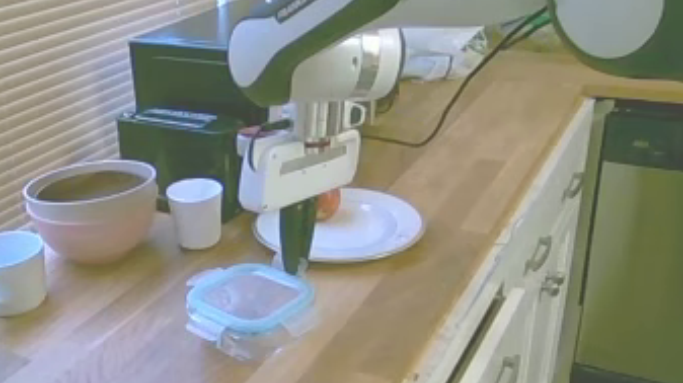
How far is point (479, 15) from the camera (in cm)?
60.5
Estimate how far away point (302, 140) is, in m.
0.903
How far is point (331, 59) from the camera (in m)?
0.762
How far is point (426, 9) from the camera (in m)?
0.611
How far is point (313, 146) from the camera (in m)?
0.907
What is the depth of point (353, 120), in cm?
94.2
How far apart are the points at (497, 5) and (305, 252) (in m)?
0.445
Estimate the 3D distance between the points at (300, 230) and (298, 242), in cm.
1.5
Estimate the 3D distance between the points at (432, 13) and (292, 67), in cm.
15.1
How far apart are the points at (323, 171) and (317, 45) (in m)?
0.280
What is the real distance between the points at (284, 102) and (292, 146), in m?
0.116
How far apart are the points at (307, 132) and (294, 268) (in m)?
0.180
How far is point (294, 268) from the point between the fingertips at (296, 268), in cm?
1.0
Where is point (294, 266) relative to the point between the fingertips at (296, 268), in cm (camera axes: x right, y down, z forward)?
-0.3, -0.3, -1.1
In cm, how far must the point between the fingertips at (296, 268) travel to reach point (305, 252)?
2.7
